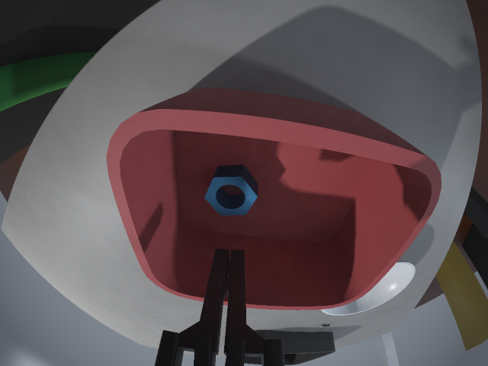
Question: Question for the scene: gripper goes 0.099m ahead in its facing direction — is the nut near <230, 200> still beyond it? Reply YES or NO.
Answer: NO.

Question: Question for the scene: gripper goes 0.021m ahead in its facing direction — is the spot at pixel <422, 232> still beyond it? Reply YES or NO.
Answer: YES.

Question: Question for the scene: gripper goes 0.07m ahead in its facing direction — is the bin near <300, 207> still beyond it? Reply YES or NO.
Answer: NO.

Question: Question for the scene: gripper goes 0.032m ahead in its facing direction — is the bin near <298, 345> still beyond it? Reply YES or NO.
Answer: NO.

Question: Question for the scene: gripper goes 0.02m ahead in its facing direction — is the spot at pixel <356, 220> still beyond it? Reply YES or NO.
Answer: YES.

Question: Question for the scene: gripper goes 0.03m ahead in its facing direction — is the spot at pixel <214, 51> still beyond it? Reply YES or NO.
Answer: YES.

